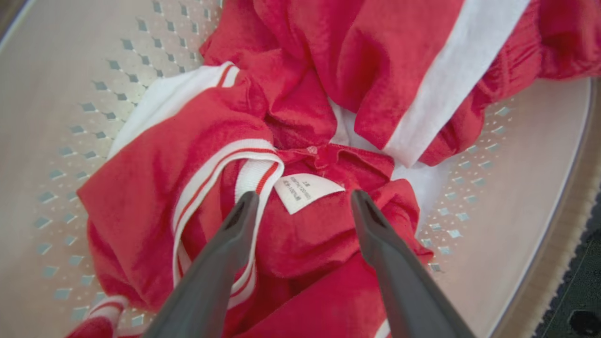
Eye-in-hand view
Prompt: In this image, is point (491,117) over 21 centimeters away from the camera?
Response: No.

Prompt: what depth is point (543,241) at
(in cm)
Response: Estimated at 10.2 centimeters.

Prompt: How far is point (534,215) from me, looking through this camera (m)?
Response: Depth: 0.110 meters.

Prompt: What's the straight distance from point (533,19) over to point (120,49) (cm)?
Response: approx 19.4 centimeters

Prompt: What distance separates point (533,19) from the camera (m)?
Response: Estimated at 0.089 meters.

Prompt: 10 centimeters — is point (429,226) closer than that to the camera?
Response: No.

